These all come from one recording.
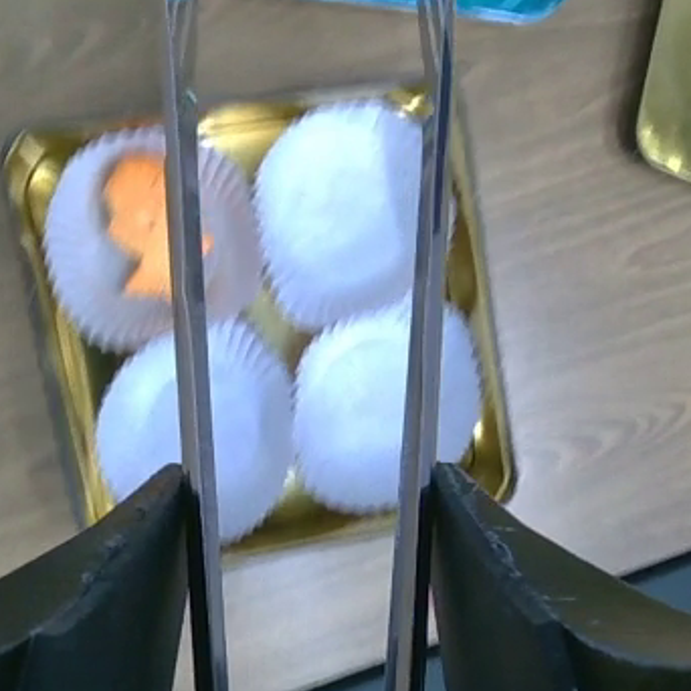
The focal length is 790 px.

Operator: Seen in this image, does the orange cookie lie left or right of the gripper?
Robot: left
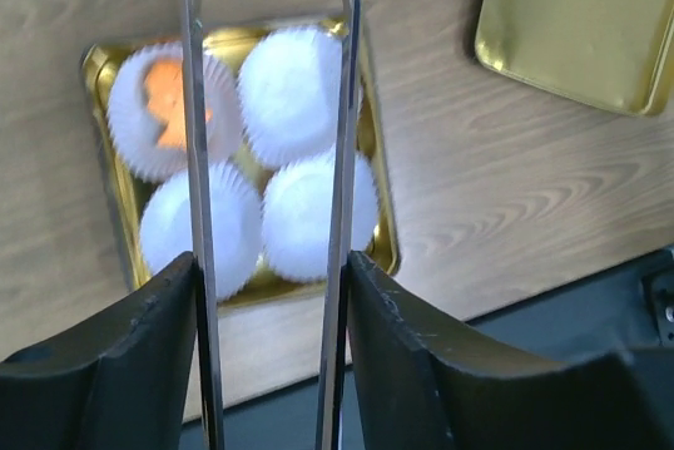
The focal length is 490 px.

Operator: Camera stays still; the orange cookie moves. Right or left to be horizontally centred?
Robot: right
